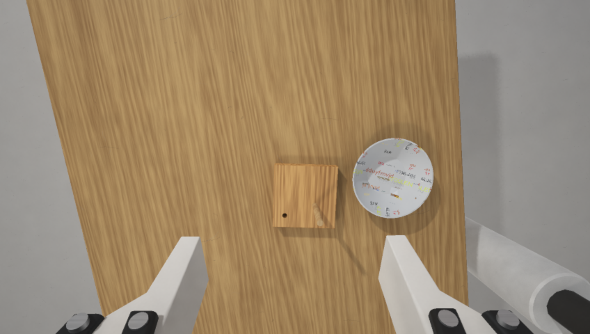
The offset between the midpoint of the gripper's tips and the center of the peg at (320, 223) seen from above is 58 millimeters.
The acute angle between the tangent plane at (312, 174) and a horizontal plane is 0 deg.
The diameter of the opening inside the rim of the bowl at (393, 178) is 95 millimeters.
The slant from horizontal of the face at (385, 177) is 0 deg.
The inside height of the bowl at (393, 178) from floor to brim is 24 millimeters.
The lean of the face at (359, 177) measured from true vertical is 44 deg.
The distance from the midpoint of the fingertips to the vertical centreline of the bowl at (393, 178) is 124 millimeters.
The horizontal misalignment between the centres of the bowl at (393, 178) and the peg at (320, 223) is 100 millimeters.
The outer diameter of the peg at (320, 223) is 7 millimeters.
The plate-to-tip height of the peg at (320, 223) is 67 millimeters.
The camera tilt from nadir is 8 deg.
